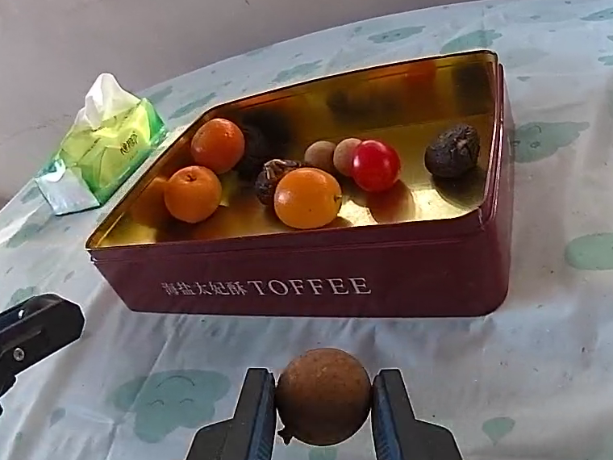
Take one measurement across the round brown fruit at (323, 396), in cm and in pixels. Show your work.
Real size ≈ 2.4 cm
Edges: (323, 349), (323, 445)
Apparent size = 445 - 349 = 96 px
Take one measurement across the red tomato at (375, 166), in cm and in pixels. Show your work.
Real size ≈ 3.0 cm
Edges: (373, 191), (379, 140)
Apparent size = √((379 - 373)² + (191 - 140)²) = 51 px
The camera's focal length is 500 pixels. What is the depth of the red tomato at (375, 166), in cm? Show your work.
Depth = focal length · real size / apparent size = 500 · 3.0 / 51 = 29.4 cm
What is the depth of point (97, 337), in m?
0.292
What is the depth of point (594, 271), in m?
0.189
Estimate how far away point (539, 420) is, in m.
0.156
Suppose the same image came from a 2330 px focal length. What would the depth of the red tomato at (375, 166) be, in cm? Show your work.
Depth = focal length · real size / apparent size = 2330 · 3.0 / 51 = 137.1 cm
